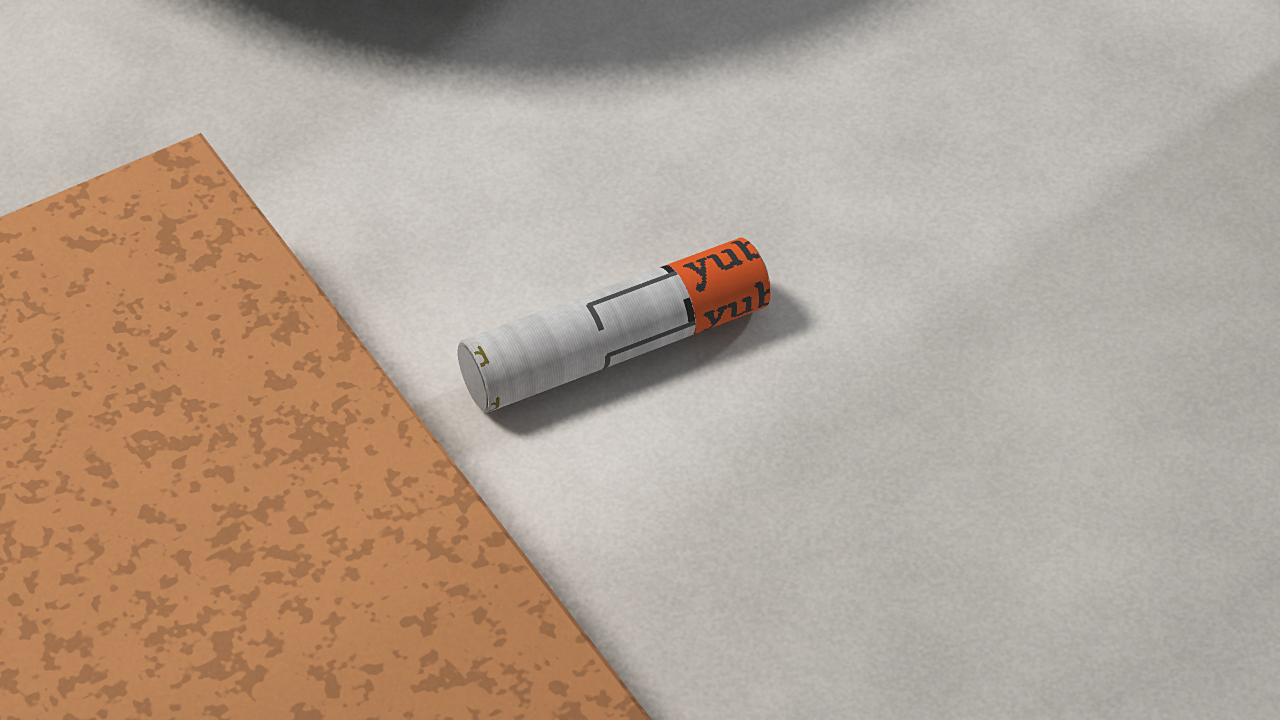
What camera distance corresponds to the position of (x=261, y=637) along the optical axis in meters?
0.350

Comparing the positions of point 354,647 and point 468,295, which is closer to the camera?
point 354,647

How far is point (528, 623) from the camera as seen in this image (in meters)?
0.352

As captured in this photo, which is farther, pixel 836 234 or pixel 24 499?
pixel 836 234

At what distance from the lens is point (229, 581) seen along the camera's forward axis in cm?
35.5

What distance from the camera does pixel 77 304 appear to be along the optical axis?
0.385 m

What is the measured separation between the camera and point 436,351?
16.07 inches

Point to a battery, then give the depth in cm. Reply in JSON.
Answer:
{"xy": [613, 324], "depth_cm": 39.9}

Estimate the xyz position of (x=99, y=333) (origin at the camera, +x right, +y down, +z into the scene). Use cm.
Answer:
(-7.1, -0.3, 38.2)

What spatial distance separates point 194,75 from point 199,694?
13.1cm

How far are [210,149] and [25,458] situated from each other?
0.058m

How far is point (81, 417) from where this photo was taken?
372mm

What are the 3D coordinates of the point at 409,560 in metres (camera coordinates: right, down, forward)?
(-0.028, 0.025, 0.358)

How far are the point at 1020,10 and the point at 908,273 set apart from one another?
0.060 meters

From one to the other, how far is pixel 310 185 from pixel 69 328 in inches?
2.29

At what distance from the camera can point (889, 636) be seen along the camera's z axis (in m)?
0.377

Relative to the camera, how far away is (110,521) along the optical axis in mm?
361
